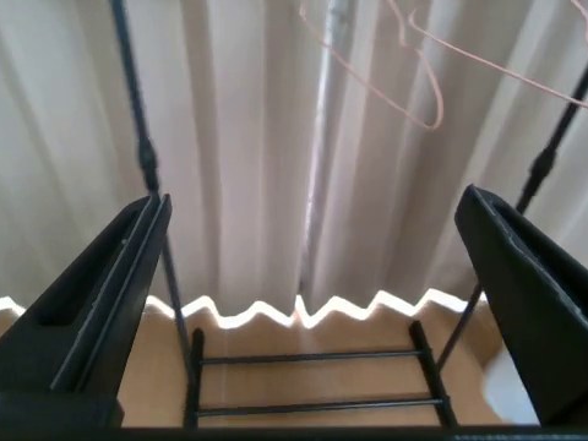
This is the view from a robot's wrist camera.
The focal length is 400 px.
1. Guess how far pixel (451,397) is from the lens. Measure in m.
about 1.24 m
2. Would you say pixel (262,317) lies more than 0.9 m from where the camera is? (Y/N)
Y
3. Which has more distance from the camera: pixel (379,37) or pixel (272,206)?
pixel (272,206)
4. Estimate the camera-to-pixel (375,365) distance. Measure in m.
about 1.32 m
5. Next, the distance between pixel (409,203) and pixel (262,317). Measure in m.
about 0.65 m
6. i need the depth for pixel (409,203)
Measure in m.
about 1.20 m
